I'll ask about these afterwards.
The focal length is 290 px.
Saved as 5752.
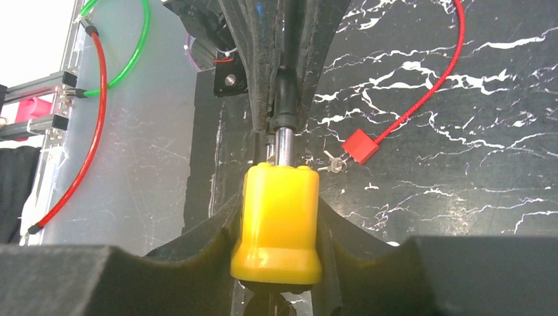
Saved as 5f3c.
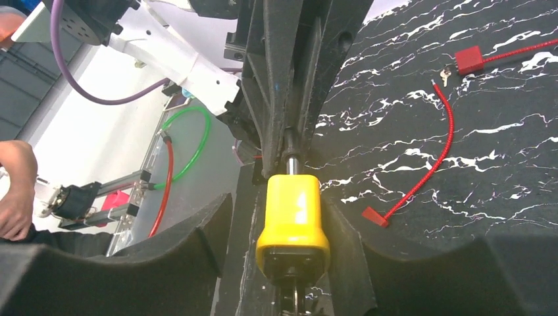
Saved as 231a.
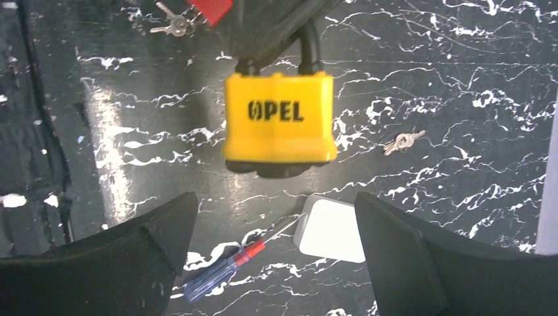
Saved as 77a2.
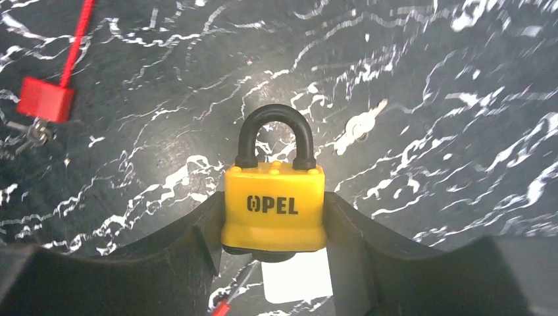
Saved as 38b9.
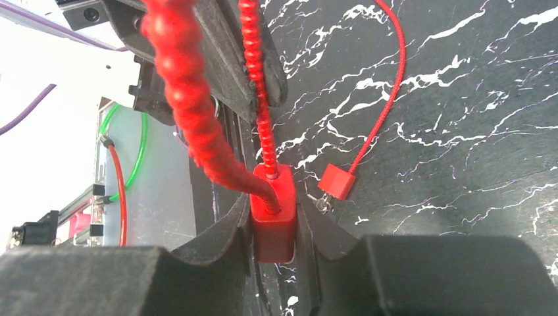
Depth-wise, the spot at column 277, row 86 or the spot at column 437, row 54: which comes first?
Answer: the spot at column 277, row 86
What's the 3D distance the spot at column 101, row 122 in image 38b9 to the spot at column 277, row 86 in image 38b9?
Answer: approx. 96.2 centimetres
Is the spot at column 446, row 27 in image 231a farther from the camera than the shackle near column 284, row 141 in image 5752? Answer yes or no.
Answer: yes
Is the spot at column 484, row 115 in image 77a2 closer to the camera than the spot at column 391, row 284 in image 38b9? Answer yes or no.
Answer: no
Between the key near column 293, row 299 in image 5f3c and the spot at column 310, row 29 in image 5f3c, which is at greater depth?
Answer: the spot at column 310, row 29 in image 5f3c
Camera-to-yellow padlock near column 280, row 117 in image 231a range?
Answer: approx. 11.2 centimetres
